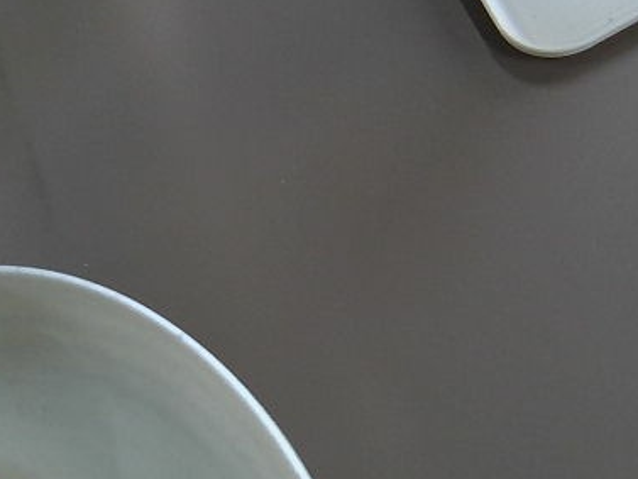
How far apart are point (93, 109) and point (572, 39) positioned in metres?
0.287

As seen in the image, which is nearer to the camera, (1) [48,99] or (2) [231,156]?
(2) [231,156]

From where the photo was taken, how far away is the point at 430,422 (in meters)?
0.382

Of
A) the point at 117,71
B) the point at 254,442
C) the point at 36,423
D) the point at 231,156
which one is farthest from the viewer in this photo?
the point at 117,71

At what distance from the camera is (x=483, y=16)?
0.436 meters

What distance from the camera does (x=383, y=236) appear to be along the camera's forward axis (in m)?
0.417

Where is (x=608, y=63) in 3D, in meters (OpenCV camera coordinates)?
(0.147, -0.089, 0.407)

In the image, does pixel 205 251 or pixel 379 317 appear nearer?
pixel 379 317

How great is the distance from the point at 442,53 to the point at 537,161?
83 millimetres

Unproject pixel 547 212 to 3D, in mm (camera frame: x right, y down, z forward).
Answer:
(114, -13, 395)

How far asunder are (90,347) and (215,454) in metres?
0.042

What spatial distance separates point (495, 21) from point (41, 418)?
321mm

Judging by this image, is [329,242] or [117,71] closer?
[329,242]

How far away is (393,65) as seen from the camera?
44.4 centimetres

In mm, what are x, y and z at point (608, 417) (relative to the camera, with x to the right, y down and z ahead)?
(134, 82, 358)

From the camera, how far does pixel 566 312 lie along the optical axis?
0.378 meters

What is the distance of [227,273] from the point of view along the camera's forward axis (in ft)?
1.440

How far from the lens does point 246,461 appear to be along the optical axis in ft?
0.582

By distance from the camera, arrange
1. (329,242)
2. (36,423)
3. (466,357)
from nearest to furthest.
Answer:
(36,423), (466,357), (329,242)

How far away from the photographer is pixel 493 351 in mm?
383

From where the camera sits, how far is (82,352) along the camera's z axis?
0.638ft

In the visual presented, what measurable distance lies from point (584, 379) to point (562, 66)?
0.162 meters

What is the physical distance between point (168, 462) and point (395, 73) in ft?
0.997
